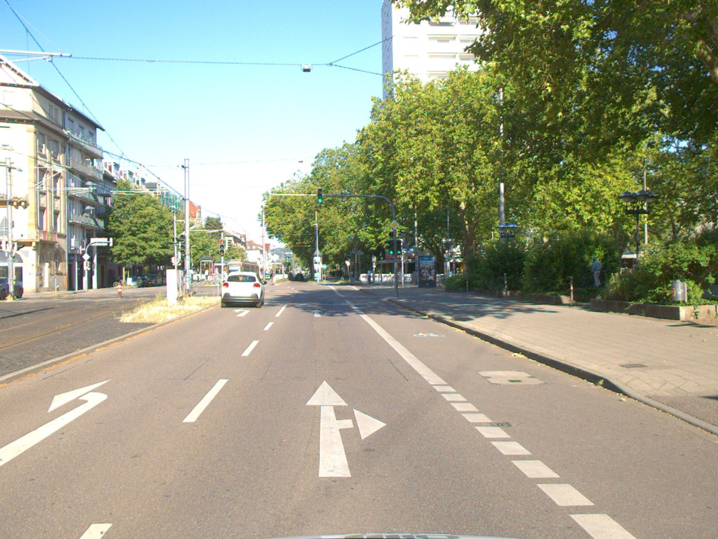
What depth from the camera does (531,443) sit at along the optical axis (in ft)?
23.0

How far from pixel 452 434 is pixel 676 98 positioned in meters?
20.1

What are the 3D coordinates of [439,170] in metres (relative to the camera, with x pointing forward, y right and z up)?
(61.45, 6.87, 8.01)

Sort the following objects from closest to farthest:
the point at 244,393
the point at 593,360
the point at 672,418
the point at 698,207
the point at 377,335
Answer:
the point at 672,418 < the point at 244,393 < the point at 593,360 < the point at 377,335 < the point at 698,207

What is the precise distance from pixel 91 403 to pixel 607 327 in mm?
13092

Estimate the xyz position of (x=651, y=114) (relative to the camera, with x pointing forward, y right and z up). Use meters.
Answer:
(26.18, 10.60, 5.35)

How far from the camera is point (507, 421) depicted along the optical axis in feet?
26.3

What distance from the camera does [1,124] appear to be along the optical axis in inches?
2625

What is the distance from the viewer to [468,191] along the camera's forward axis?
2110 inches

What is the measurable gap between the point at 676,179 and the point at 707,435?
67.7 meters

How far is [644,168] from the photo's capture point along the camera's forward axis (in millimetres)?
74982

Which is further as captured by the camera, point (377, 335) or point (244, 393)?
point (377, 335)

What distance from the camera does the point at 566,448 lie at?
22.1ft

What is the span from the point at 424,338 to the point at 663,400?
969 cm

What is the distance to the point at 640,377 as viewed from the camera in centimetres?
1043

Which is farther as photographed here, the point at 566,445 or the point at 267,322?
the point at 267,322

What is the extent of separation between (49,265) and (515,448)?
7216 centimetres

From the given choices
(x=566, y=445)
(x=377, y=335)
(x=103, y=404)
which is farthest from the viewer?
(x=377, y=335)

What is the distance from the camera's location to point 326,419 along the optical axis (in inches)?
316

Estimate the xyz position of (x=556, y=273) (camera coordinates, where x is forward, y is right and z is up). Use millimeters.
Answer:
(28706, 7834, -161)

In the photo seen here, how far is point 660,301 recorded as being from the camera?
20461mm

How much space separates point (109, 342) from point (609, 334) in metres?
11.0

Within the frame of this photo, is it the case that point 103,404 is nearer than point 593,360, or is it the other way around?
point 103,404
